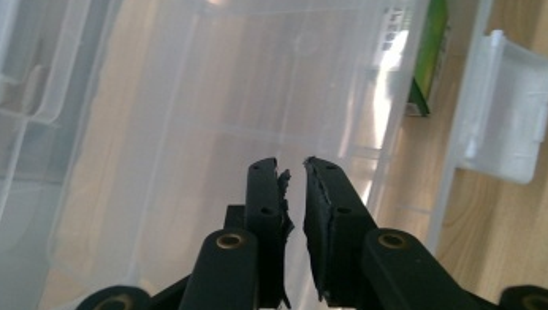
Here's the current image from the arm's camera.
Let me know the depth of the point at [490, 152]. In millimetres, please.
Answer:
185 millimetres
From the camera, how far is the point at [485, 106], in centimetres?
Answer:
16.3 centimetres
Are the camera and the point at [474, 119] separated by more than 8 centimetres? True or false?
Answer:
True
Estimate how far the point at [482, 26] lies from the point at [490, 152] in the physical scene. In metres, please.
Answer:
0.127 metres
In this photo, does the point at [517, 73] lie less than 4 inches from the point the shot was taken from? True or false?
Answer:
False
